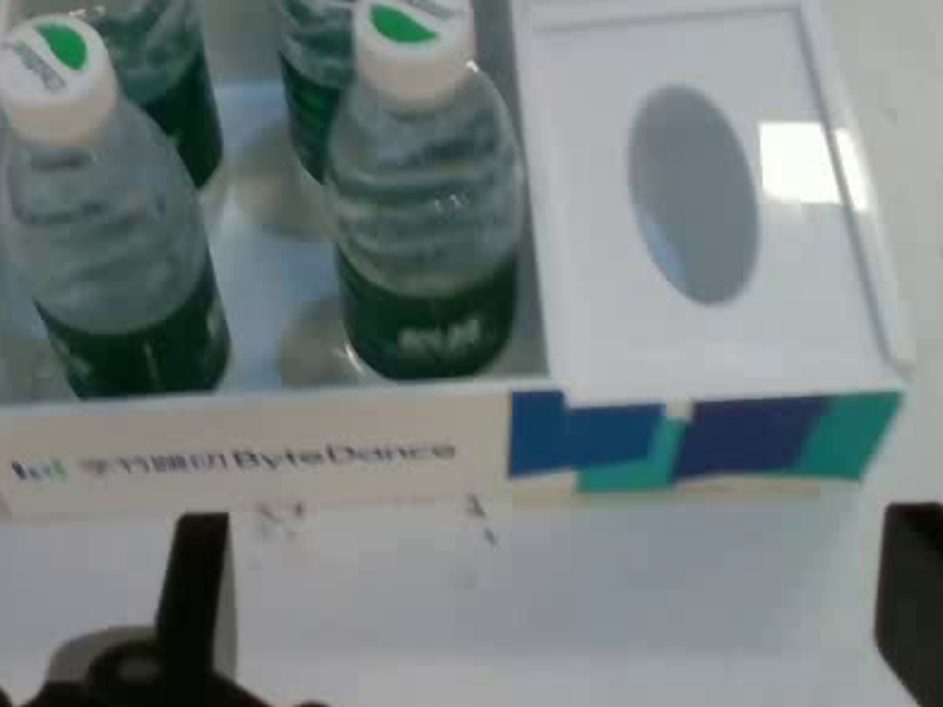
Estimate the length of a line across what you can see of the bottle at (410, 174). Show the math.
True size ≈ 5.6 cm
Opposite edges: (325, 174), (518, 174)
Size in pixels = 518 - 325 = 193 px
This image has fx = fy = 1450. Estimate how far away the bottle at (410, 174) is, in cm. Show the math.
Distance from the camera = focal length × true size / size in pixels = 1450 × 5.6 / 193 = 42.1 cm
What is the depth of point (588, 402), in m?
0.45
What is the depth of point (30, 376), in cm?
55.2
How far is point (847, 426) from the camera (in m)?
0.46
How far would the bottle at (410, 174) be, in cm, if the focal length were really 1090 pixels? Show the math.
Distance from the camera = focal length × true size / size in pixels = 1090 × 5.6 / 193 = 31.6 cm
